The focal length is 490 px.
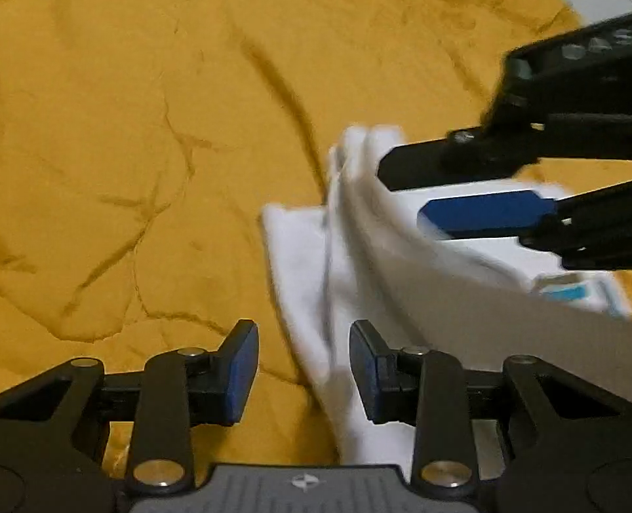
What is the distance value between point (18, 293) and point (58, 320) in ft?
0.063

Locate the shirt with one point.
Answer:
[341,302]

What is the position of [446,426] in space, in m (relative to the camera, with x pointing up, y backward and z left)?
(-0.028, -0.075, -0.021)

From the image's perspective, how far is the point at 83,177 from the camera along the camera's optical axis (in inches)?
8.37

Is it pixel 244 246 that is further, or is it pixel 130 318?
pixel 244 246

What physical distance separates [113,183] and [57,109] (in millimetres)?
65

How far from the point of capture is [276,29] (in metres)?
0.425

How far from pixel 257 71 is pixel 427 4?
0.605 m

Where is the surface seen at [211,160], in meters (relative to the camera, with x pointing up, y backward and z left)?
(0.053, -0.264, 0.059)

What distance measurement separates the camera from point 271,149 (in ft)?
0.960

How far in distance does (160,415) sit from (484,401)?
6.5 centimetres

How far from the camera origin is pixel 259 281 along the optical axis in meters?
0.223

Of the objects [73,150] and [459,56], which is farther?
[459,56]

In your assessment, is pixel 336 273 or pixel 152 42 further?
pixel 152 42

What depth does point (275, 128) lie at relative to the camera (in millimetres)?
311

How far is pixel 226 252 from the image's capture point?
0.226m

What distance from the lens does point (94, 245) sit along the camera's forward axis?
0.194 metres

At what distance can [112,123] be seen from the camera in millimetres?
246
